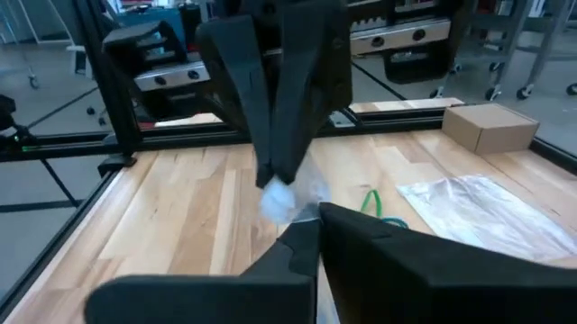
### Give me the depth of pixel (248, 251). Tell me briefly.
From the viewpoint of this photo, pixel (248, 251) is 33.6 centimetres away.

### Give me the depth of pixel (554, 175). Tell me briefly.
From the viewpoint of this photo, pixel (554, 175) is 44.6 centimetres away.

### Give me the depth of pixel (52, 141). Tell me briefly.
From the viewpoint of this photo, pixel (52, 141) is 57.8 centimetres away.

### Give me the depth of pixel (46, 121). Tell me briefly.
From the viewpoint of this photo, pixel (46, 121) is 271.7 centimetres away.

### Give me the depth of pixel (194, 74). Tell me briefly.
From the viewpoint of this photo, pixel (194, 74) is 16.6 centimetres away.

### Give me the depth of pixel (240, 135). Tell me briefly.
From the viewpoint of this photo, pixel (240, 135) is 57.1 centimetres away.

